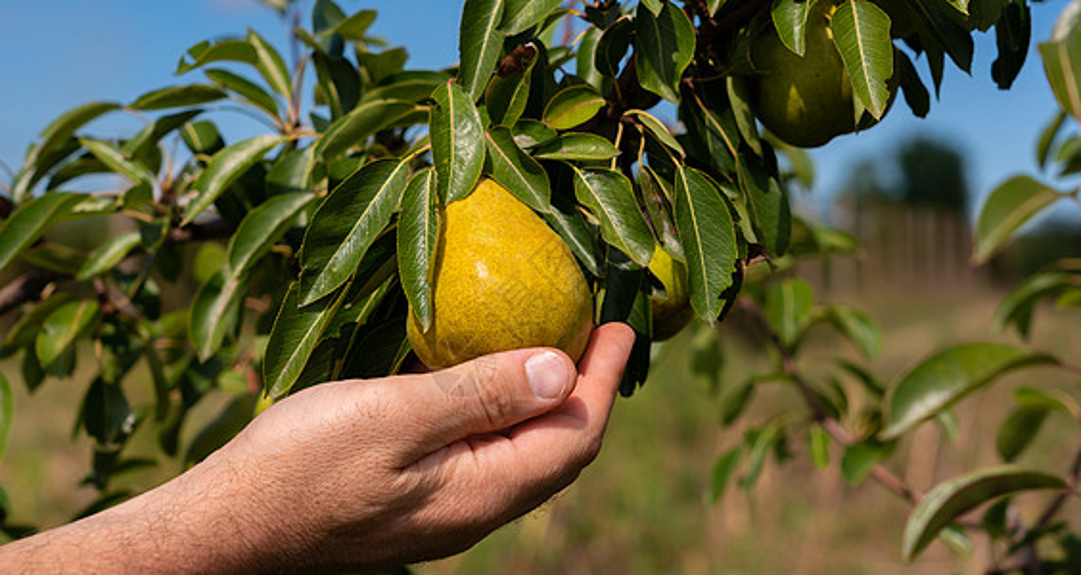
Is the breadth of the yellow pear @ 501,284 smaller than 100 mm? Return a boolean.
True
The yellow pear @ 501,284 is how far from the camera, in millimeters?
Approximately 421 mm.
